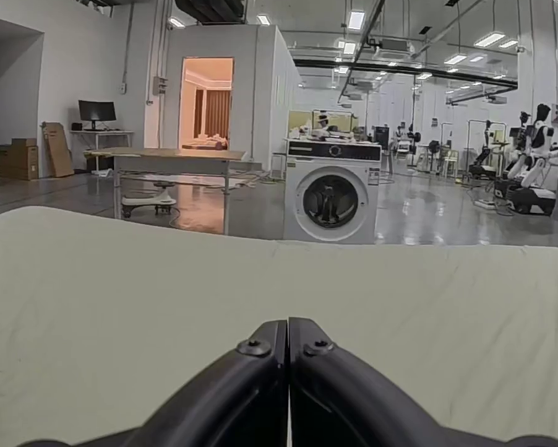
<question>Pixel (428, 25) or pixel (278, 132): which one is nearer the camera?</question>
<answer>pixel (278, 132)</answer>
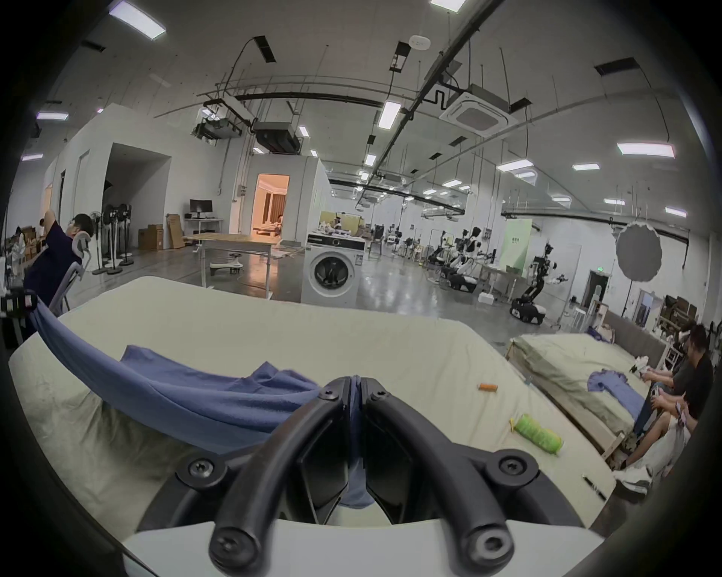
<question>Pixel (212, 163) or pixel (235, 334): which one is nearer the camera?</question>
<answer>pixel (235, 334)</answer>
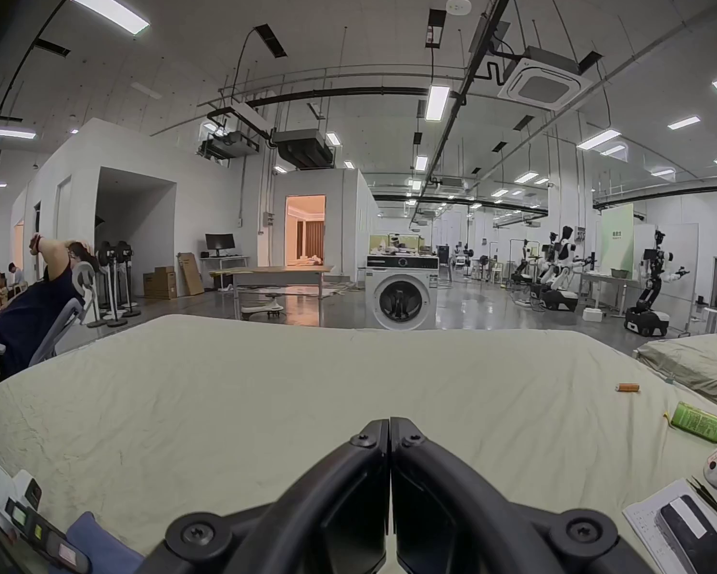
<question>Pixel (448, 88) or pixel (183, 271): which one is nearer the camera?</question>
<answer>pixel (448, 88)</answer>
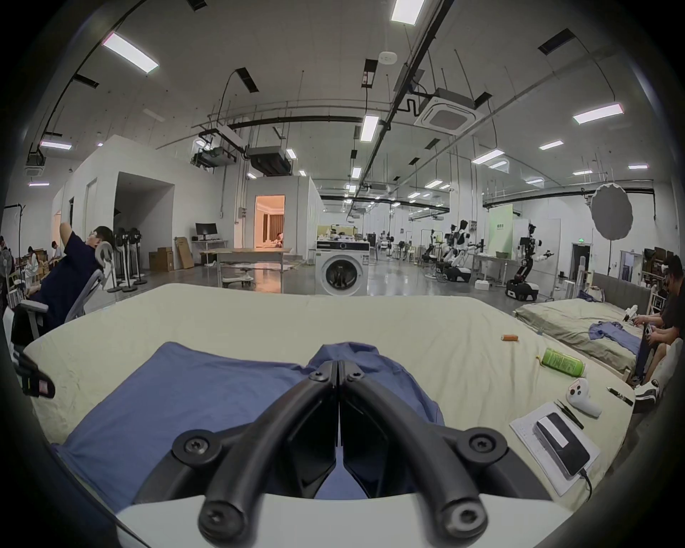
<question>Pixel (353, 143) or pixel (244, 405): which one is nearer the camera?</question>
<answer>pixel (244, 405)</answer>
